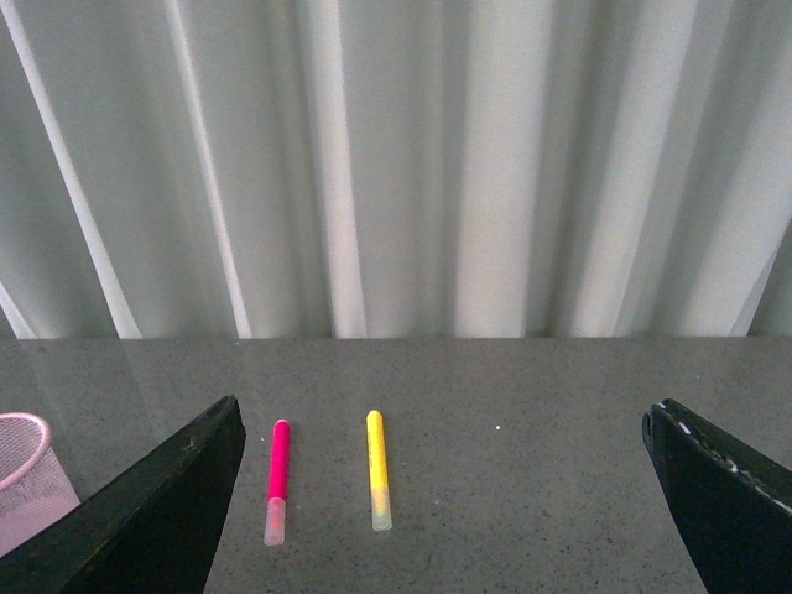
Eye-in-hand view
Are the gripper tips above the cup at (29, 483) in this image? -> Yes.
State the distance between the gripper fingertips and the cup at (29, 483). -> 38.0 centimeters.
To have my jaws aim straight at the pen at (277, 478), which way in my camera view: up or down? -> Down.
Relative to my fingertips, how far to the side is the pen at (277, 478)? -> 11.4 centimeters to the left.
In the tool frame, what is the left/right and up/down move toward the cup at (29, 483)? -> 27.0 centimeters to the left; 21.5 centimeters down.
